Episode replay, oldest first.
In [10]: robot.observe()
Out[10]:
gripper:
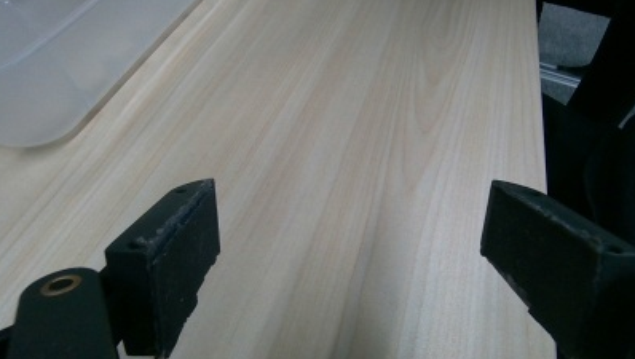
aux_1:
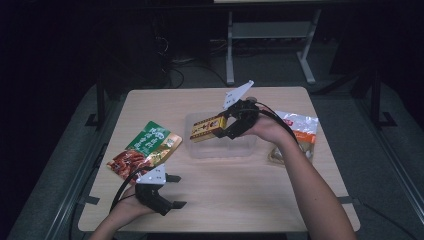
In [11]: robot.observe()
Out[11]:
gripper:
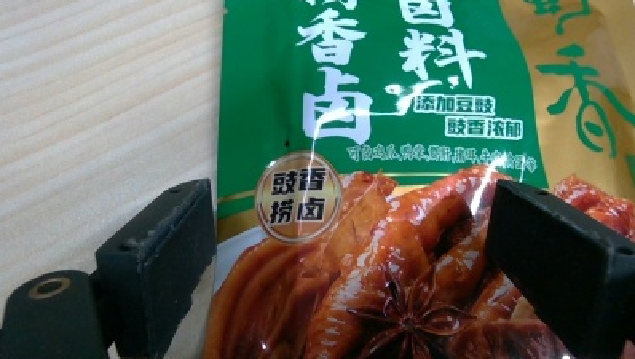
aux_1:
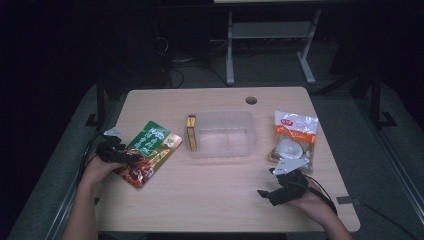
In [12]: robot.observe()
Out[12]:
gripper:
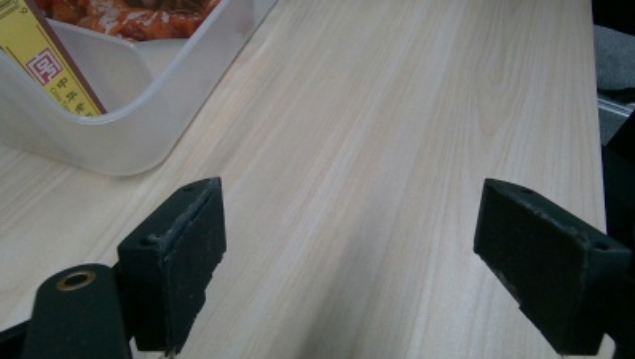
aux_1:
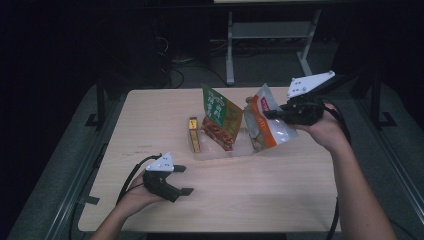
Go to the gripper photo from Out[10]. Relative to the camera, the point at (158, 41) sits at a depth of 211 millimeters.
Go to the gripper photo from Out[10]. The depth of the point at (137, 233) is 66 millimeters.
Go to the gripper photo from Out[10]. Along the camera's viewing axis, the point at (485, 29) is 256 millimeters out.
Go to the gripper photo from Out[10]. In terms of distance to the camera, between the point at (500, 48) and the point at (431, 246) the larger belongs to the point at (500, 48).
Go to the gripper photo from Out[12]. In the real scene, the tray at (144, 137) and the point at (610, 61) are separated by 1784 millimeters, point to point.
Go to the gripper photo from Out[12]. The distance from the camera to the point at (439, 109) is 220 millimeters.
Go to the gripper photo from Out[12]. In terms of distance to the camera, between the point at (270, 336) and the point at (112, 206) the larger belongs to the point at (112, 206).
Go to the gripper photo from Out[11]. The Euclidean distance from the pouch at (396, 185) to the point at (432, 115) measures 26 millimeters.
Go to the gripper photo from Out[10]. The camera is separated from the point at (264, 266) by 146 millimeters.
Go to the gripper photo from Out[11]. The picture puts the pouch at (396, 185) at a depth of 100 millimeters.
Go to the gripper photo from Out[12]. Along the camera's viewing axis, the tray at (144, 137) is 153 millimeters out.
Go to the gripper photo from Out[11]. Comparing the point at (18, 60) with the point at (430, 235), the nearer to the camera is the point at (430, 235).
